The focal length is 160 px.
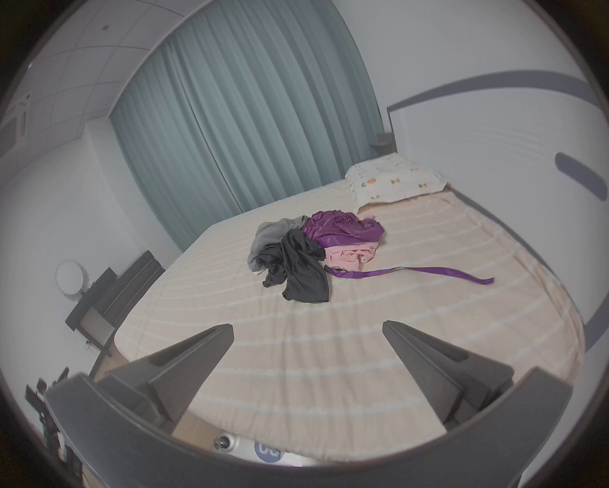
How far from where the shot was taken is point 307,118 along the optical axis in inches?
49.66

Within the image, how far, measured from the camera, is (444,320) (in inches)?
9.65

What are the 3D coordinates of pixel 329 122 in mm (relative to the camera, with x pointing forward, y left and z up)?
(1272, -231, 1100)

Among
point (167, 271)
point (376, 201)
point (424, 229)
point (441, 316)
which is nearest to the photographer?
point (441, 316)

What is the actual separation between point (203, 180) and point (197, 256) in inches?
45.30

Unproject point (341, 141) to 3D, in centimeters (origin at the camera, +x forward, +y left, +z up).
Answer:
(137.4, -35.7, 96.4)

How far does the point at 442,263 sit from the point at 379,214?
33.9 centimetres

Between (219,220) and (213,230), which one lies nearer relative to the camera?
(213,230)

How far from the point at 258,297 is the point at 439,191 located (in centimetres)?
85.2

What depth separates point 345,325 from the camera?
33.4 cm

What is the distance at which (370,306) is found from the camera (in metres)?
0.348

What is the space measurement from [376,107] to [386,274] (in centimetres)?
155.6

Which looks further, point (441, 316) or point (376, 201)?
point (376, 201)

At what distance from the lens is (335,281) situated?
1.486ft

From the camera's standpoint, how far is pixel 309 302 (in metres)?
0.418

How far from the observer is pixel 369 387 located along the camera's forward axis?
0.215 m

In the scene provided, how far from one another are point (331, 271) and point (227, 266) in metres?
0.531

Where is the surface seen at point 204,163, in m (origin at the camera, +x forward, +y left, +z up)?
(1.586, 1.132, 0.916)

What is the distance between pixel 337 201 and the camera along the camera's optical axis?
91.8 cm

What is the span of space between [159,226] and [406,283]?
3.230 m

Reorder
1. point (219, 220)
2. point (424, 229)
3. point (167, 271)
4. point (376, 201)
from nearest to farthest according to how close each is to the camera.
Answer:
point (424, 229) → point (376, 201) → point (167, 271) → point (219, 220)

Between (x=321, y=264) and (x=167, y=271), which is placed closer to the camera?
(x=321, y=264)

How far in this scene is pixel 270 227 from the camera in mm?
663
